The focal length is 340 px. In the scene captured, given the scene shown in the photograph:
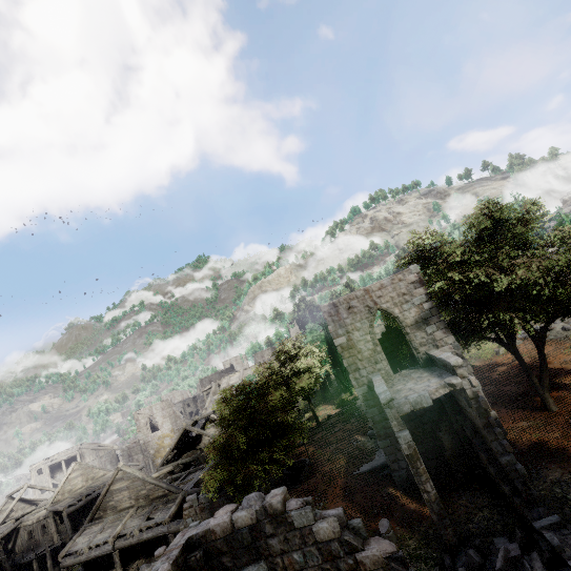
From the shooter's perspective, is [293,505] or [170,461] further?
[170,461]

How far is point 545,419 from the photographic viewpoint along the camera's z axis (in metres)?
18.6

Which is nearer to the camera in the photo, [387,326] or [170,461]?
[387,326]

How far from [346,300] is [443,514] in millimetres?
10536

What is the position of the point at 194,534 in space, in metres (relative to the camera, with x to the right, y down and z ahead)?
(-2.51, 6.82, 9.36)

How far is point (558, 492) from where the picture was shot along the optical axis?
46.5ft

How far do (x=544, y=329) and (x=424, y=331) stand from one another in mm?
6307

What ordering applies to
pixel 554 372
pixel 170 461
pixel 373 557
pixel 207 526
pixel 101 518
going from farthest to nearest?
pixel 170 461
pixel 101 518
pixel 554 372
pixel 207 526
pixel 373 557

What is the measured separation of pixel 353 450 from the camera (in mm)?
23765

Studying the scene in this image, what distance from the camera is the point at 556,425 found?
17787mm

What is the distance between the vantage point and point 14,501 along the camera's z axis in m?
40.9

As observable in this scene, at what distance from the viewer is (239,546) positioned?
914cm

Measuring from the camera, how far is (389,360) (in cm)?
2445

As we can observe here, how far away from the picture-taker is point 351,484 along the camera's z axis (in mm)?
19979

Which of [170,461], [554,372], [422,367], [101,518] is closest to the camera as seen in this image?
[422,367]

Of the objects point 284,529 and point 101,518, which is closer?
point 284,529

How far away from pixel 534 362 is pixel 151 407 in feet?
174

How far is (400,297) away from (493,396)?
34.1 feet

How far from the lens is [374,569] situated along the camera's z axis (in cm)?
855

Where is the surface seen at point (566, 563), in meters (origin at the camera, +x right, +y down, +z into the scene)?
(8.12, 8.08, 10.41)

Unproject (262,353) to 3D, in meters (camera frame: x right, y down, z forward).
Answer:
(-5.51, 16.05, 78.41)

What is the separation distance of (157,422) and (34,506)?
17848 mm

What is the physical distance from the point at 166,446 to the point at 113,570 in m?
32.8
